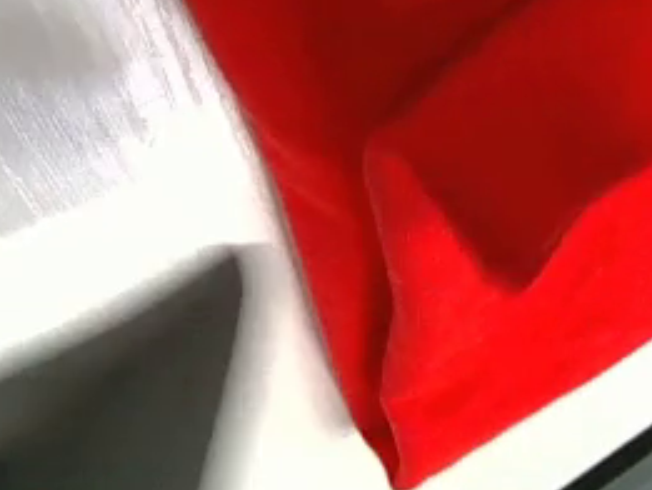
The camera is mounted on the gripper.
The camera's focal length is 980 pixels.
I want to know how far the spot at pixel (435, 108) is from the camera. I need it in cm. 17
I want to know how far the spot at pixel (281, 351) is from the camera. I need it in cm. 23
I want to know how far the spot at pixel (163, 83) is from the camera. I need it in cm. 16
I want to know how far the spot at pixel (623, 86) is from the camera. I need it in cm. 17
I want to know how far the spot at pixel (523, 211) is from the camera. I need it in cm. 17
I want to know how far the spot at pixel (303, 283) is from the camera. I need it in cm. 22
